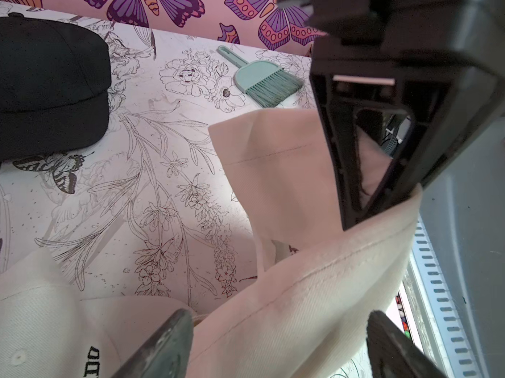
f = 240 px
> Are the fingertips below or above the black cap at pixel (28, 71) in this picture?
below
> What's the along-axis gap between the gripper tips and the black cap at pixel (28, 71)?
0.291 metres
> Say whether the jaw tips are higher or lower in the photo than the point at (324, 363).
higher
